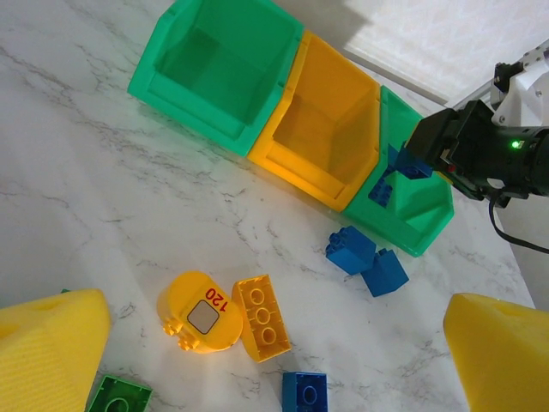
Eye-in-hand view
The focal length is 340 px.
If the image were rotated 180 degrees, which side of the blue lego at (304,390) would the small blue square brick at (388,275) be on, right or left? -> left
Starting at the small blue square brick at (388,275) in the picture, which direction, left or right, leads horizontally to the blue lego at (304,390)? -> left
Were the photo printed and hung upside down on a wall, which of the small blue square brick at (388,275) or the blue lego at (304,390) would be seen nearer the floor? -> the small blue square brick
